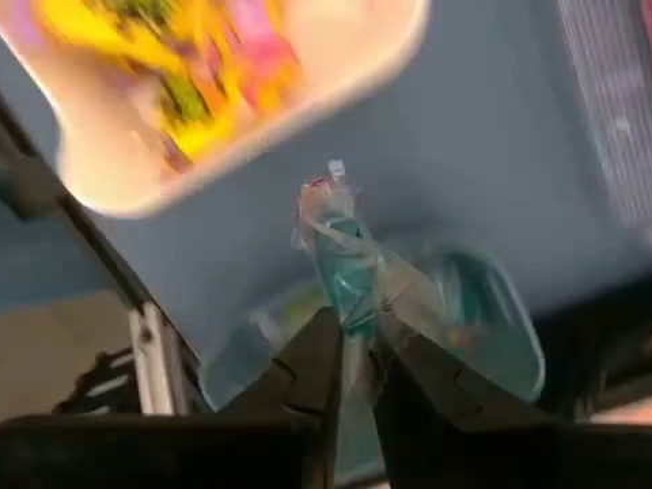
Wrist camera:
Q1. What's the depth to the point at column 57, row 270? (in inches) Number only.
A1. 18.7

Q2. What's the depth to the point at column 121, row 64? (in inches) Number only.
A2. 7.0

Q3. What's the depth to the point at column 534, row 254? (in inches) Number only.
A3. 9.8

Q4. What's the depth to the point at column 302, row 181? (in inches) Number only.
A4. 9.1

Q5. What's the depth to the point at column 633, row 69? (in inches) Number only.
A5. 8.0

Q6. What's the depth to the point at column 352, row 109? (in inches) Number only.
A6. 8.6

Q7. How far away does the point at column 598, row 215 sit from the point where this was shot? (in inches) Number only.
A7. 9.4

